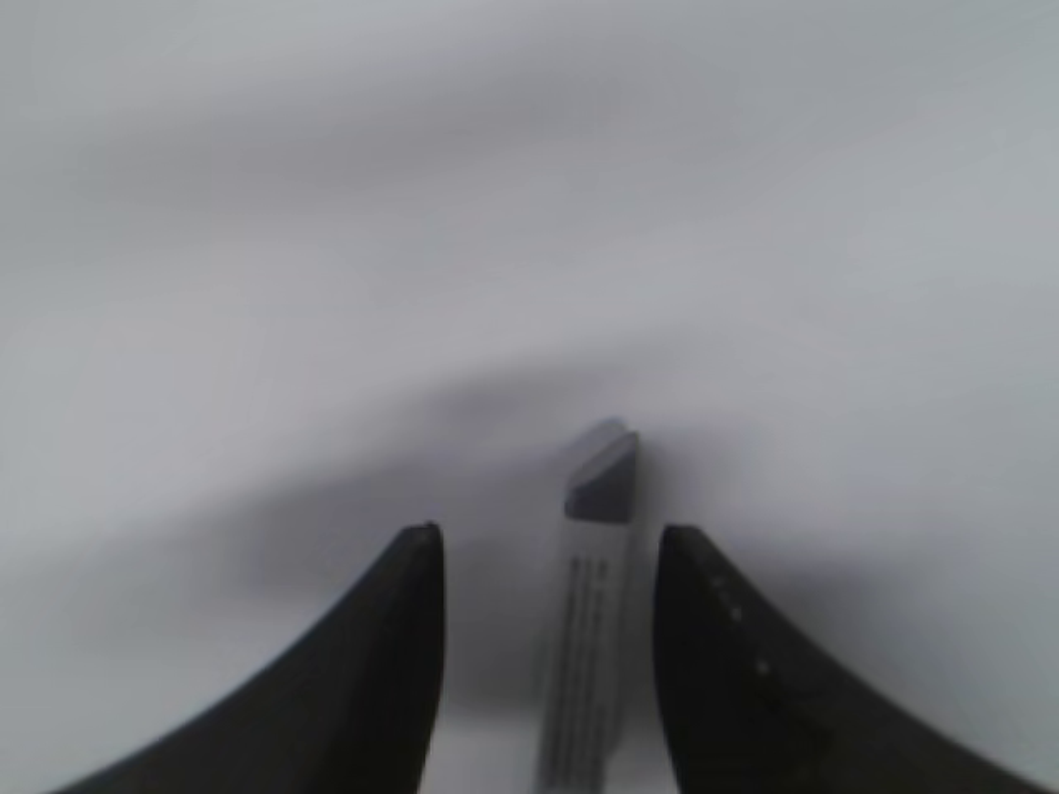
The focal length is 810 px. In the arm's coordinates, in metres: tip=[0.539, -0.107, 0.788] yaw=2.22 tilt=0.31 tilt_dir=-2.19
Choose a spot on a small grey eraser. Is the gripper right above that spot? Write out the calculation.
Small grey eraser: at (594, 629)
Spot straight below the gripper: (545, 579)
Error right in the picture ≈ 0.007 m
Error up in the picture ≈ -0.007 m
Picture right, in the arm's axes = (cos(yaw), sin(yaw)) = (cos(2.22), sin(2.22)) = (-0.605, 0.797)
Picture up, in the arm's axes = (-sin(yaw), cos(yaw)) = (-0.797, -0.605)
Move = error right × picture right + error up × picture up = 0.007 × (-0.605, 0.797) + (-0.007) × (-0.797, -0.605) = (0.001, 0.010) m
New position = tip + move = (0.539, -0.107) + (0.001, 0.010) = (0.540, -0.097) m
Distance to move = √(0.001² + 0.010²) = 0.010 m
Lined up (within 0.02 m)? 0.010 < 0.02, so yes
